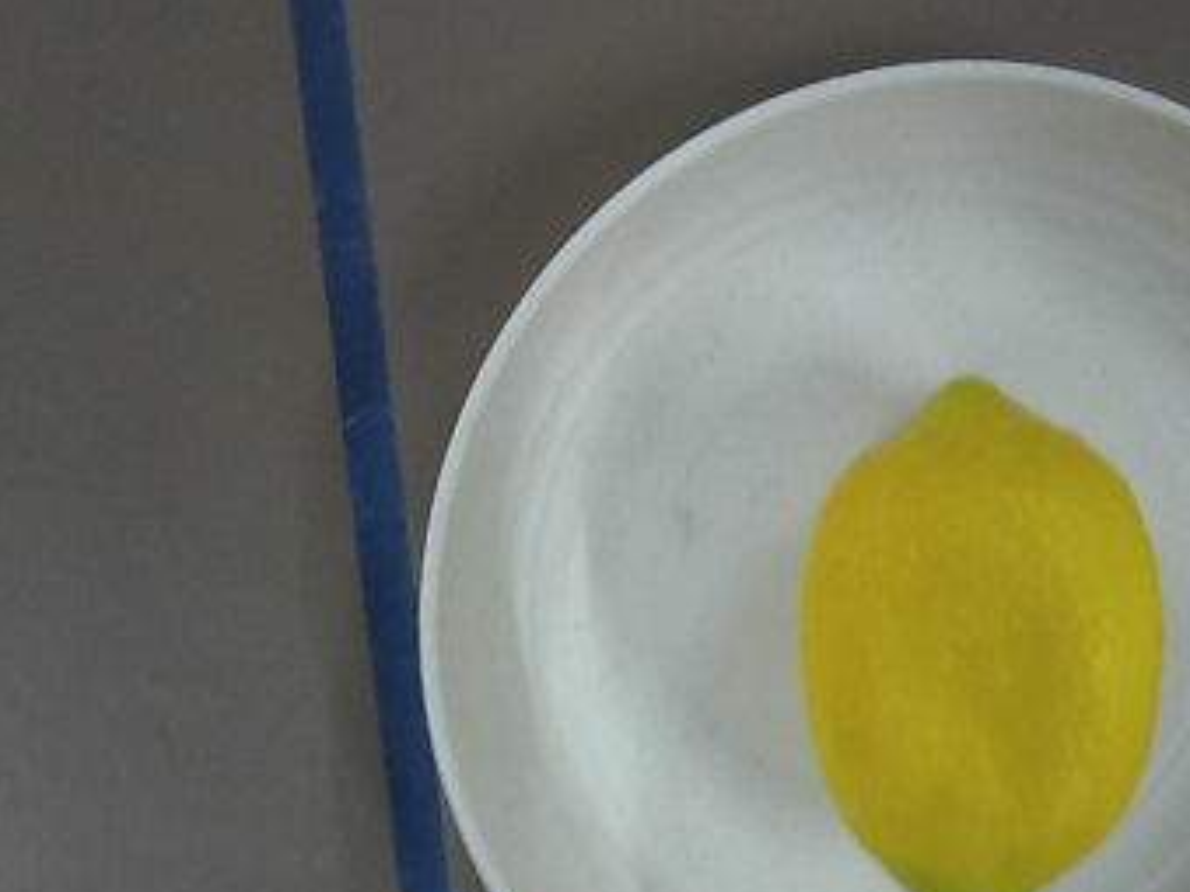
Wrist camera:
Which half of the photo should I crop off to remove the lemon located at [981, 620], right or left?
right
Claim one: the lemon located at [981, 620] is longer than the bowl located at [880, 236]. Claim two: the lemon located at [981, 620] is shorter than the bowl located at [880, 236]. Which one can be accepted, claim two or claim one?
claim two
